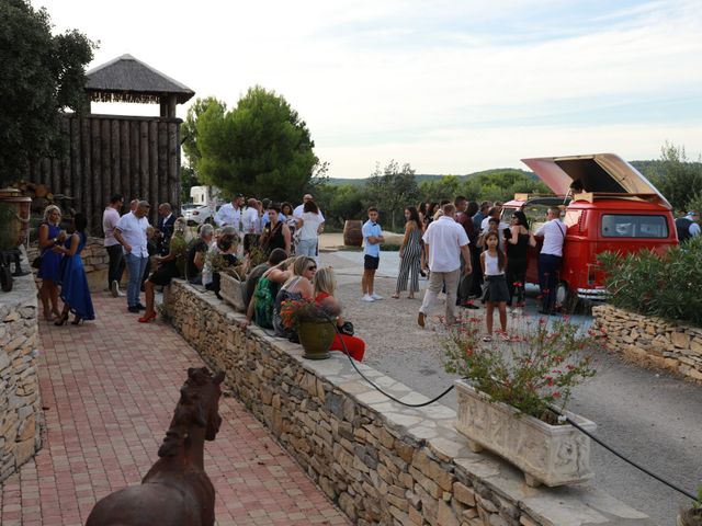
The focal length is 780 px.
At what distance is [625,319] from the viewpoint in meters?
10.4

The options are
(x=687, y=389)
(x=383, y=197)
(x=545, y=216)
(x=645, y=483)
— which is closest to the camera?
(x=645, y=483)

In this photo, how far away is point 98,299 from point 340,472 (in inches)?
403

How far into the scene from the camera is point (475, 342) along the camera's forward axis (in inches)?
193

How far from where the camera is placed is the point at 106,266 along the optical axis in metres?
16.4

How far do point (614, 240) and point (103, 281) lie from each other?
10.2 meters

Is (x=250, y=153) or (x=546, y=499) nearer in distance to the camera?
(x=546, y=499)

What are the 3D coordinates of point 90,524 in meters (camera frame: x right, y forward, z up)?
(-1.03, 3.10, -1.03)

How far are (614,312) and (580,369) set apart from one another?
6.52 m

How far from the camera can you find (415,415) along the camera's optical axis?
5531mm

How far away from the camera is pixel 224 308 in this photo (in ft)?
33.9

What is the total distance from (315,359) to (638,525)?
3.99 m

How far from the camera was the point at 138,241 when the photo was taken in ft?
44.8

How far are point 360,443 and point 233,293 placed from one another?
15.2 ft

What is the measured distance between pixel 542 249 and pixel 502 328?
2.67 meters

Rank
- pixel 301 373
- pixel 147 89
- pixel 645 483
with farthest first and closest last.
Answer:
pixel 147 89 → pixel 301 373 → pixel 645 483

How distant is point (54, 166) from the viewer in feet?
58.0

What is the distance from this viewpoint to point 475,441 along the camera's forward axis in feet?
15.2

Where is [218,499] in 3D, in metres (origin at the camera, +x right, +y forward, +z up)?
(-1.09, 6.45, -1.94)

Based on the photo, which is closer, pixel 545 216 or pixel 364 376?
pixel 364 376

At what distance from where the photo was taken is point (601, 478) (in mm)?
6070

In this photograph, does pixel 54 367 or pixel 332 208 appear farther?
pixel 332 208

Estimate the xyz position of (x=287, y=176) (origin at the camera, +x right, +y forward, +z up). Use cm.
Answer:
(-366, 4559, 500)
